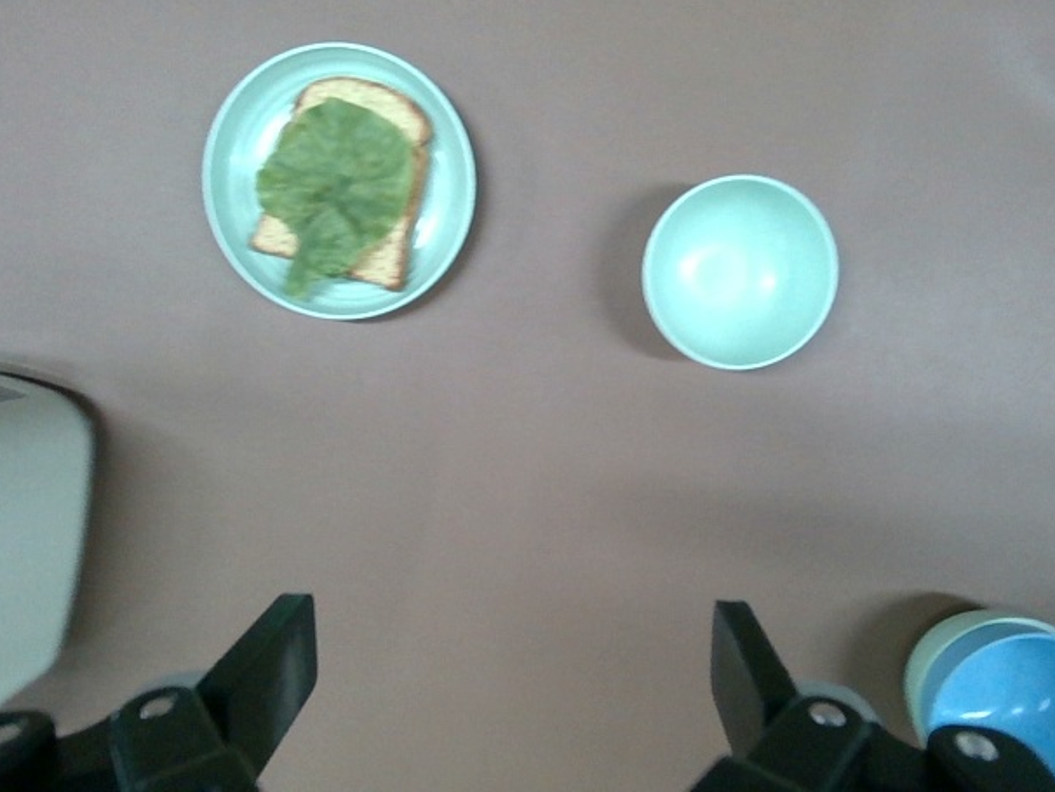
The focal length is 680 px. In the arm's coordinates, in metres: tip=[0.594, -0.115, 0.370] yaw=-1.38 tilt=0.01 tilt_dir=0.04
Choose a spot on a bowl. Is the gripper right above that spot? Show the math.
Bowl: at (739, 270)
Spot straight below the gripper: (544, 424)
Error right in the picture ≈ 0.150 m
Error up in the picture ≈ 0.118 m
Picture right, in the arm's axes = (cos(yaw), sin(yaw)) = (cos(-1.38), sin(-1.38)) = (0.190, -0.982)
Picture up, in the arm's axes = (-sin(yaw), cos(yaw)) = (0.982, 0.190)
Move = error right × picture right + error up × picture up = 0.150 × (0.190, -0.982) + 0.118 × (0.982, 0.190) = (0.144, -0.125) m
Goal = tip + move = (0.594, -0.115) + (0.144, -0.125) = (0.738, -0.240) m
Distance to move = √(0.144² + (-0.125)²) = 0.191 m
Lined up (within 0.02 m)? 0.191 ≥ 0.02, so no
